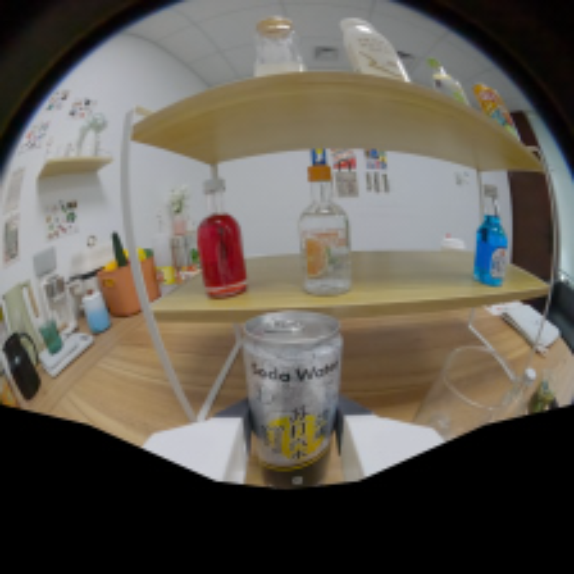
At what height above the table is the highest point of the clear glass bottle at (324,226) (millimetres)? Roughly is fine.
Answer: Approximately 250 millimeters.
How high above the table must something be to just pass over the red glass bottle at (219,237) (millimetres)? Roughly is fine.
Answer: Approximately 250 millimeters.
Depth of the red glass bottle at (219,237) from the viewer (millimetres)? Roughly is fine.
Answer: Approximately 165 millimeters.
